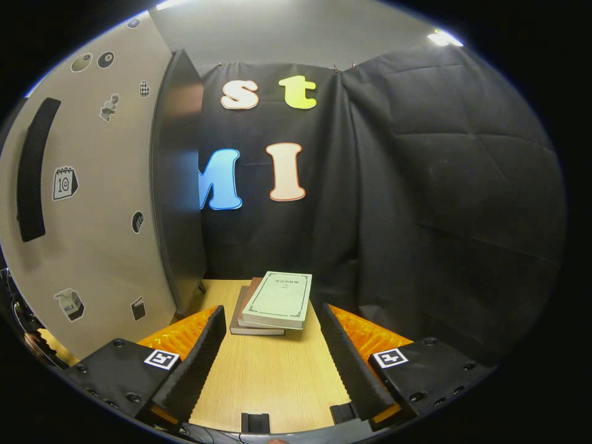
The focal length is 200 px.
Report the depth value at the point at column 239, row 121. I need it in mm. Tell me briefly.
The camera is separated from the point at column 239, row 121 by 768 mm.

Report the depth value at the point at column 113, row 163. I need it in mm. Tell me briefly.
The camera is separated from the point at column 113, row 163 by 194 mm.

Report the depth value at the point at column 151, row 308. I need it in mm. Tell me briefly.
The camera is separated from the point at column 151, row 308 by 288 mm.

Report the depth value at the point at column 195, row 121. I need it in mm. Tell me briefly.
The camera is separated from the point at column 195, row 121 by 532 mm.

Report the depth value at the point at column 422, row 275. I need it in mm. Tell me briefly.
The camera is separated from the point at column 422, row 275 by 591 mm.

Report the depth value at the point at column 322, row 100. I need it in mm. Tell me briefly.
The camera is separated from the point at column 322, row 100 by 830 mm.

